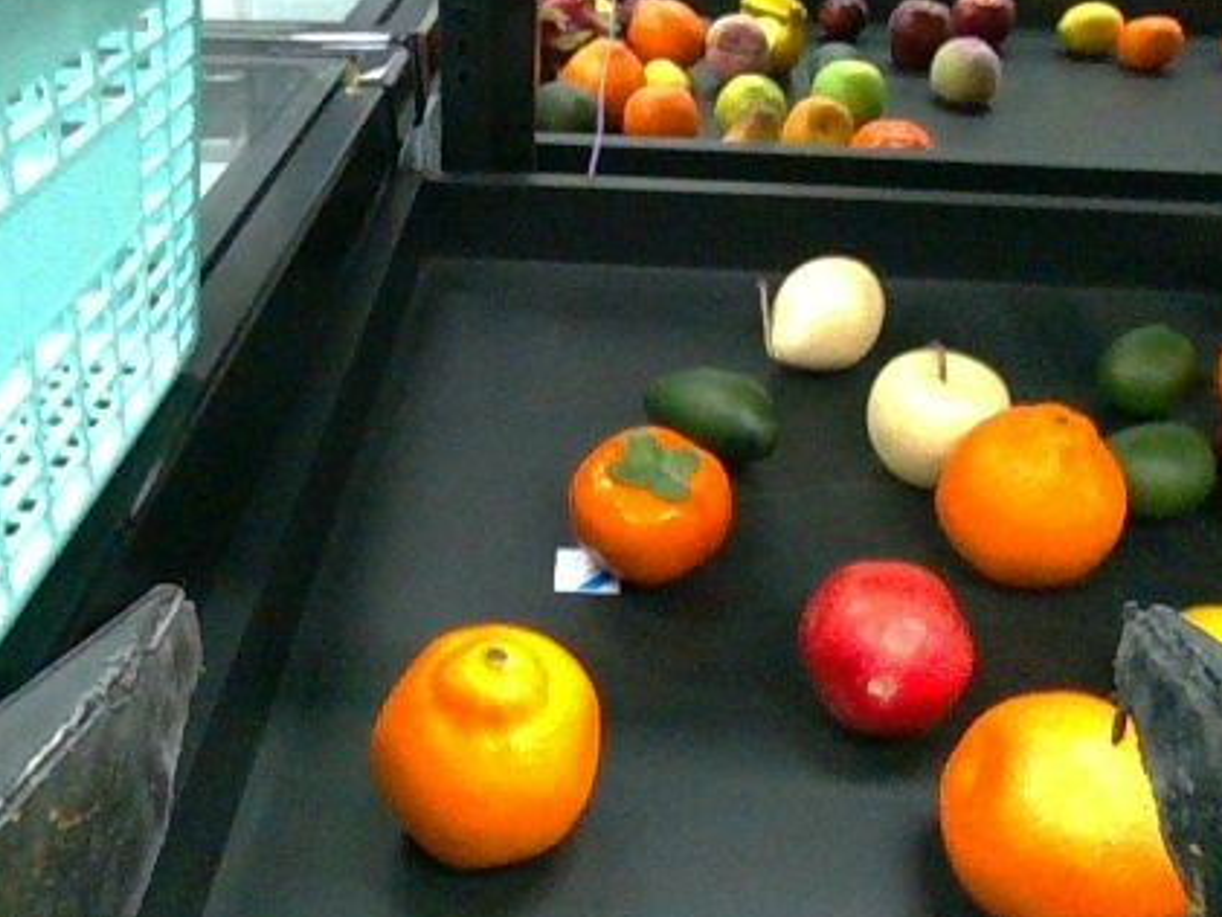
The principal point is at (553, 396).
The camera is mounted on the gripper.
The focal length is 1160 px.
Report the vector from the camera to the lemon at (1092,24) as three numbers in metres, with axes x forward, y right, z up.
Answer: 1.591, 0.747, 0.513
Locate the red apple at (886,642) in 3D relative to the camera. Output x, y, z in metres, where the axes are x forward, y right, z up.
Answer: 0.518, 0.150, -0.111
